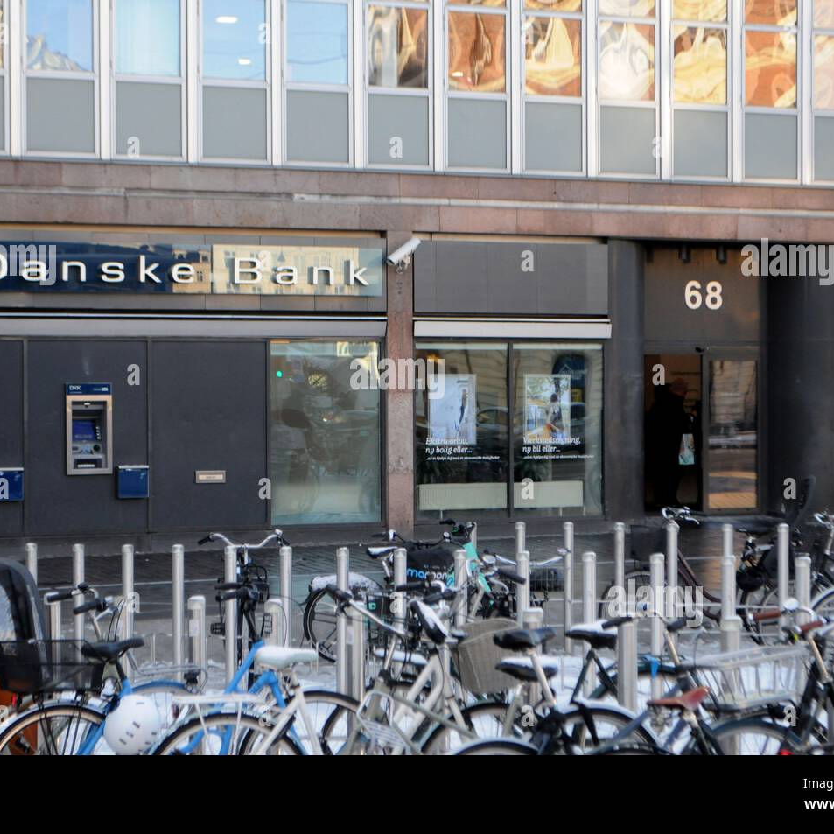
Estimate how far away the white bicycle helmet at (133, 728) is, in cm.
537.9
